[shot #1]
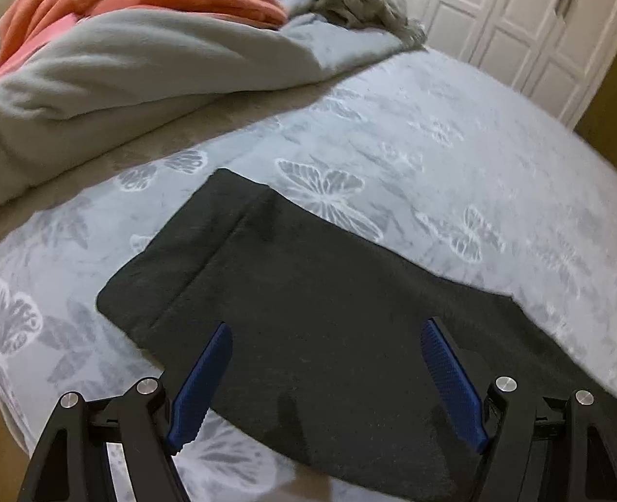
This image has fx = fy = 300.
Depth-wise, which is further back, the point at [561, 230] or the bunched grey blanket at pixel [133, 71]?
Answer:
The more distant is the point at [561, 230].
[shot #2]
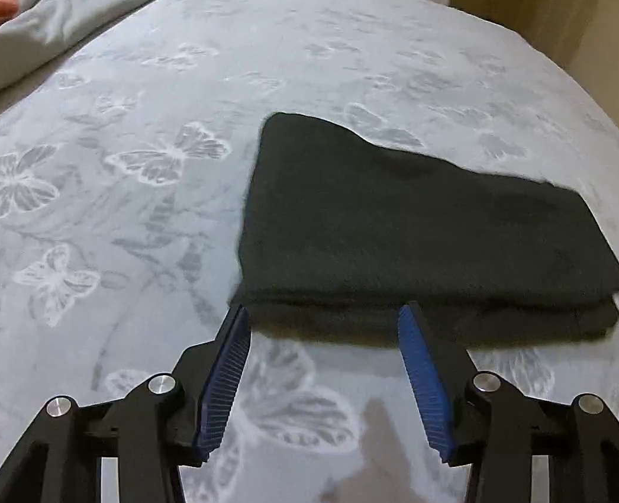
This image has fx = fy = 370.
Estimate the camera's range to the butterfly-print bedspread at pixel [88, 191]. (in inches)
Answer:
About 11.3 inches.
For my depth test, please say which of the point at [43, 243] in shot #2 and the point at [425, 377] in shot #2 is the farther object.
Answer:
Probably the point at [43, 243] in shot #2.
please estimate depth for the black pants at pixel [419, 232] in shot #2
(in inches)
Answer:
Its depth is about 10.5 inches.
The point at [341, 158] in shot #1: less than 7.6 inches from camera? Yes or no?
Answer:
No
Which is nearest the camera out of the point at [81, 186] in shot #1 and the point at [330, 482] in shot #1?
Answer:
That's the point at [330, 482] in shot #1.
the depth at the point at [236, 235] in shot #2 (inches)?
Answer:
About 11.1 inches.
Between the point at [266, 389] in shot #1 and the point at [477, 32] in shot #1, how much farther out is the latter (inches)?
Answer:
45.0 inches farther.
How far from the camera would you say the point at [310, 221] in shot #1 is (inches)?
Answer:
10.6 inches, roughly.
